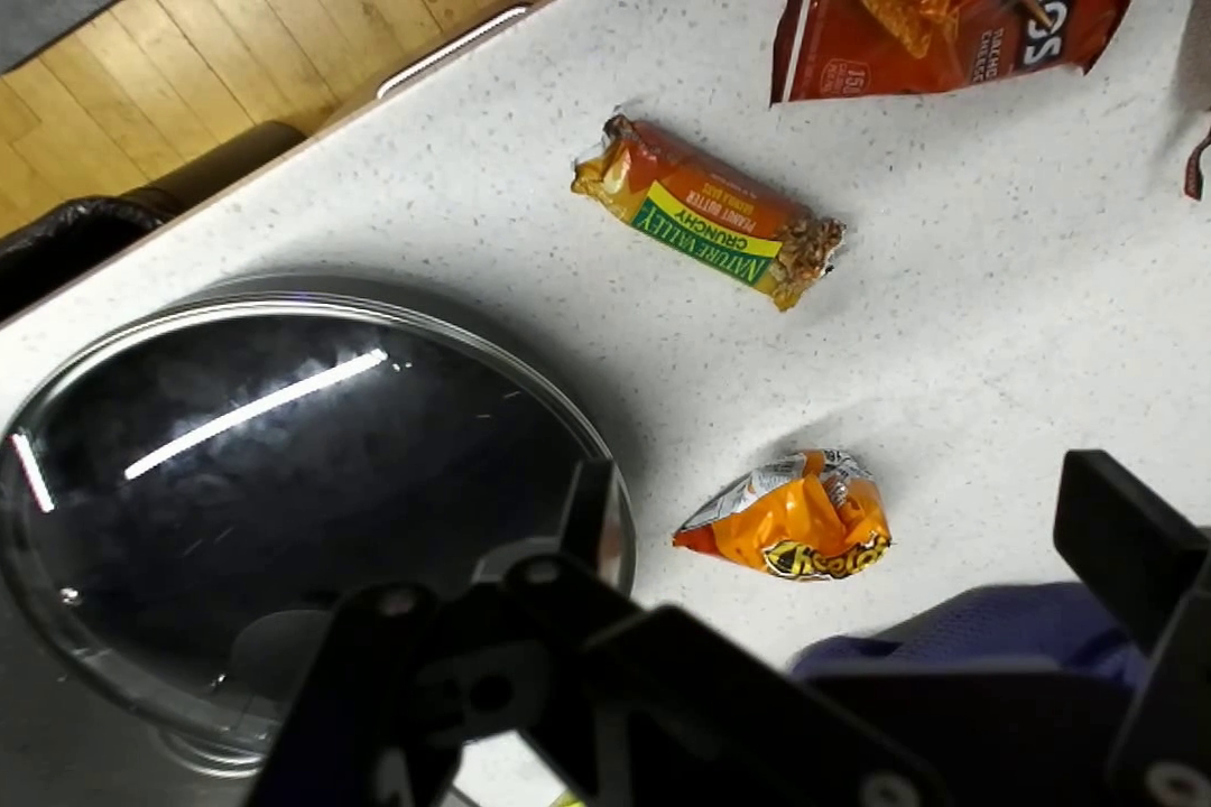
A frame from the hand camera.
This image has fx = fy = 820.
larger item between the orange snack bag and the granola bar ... The granola bar
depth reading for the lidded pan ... 40.4cm
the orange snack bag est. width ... 6.5cm
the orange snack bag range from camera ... 42.2cm
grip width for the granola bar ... 4.4cm
